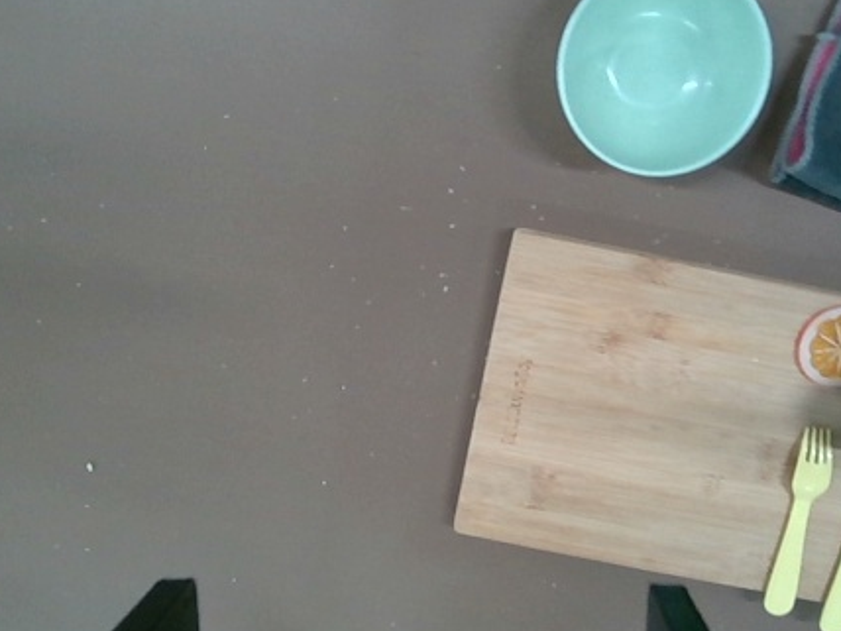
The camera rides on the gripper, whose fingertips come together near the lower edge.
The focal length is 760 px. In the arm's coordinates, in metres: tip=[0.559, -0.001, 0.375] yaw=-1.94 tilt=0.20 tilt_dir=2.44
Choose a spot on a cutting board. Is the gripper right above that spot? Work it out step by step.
Cutting board: at (647, 401)
Going straight down, the gripper lands at: (493, 249)
Offset right in the picture ≈ 0.108 m
Offset up in the picture ≈ -0.108 m
Picture right, in the arm's axes = (cos(yaw), sin(yaw)) = (cos(-1.94), sin(-1.94)) = (-0.361, -0.933)
Picture up, in the arm's axes = (-sin(yaw), cos(yaw)) = (0.933, -0.361)
Move = offset right * picture right + offset up * picture up = 0.108 * (-0.361, -0.933) + (-0.108) * (0.933, -0.361) = (-0.140, -0.062) m
Goal = tip + move = (0.559, -0.001) + (-0.140, -0.062) = (0.419, -0.063) m
Length of the move = sqrt((-0.140)^2 + (-0.062)^2) = 0.153 m
Lined up (within 0.02 m)? 0.153 >= 0.02, so no
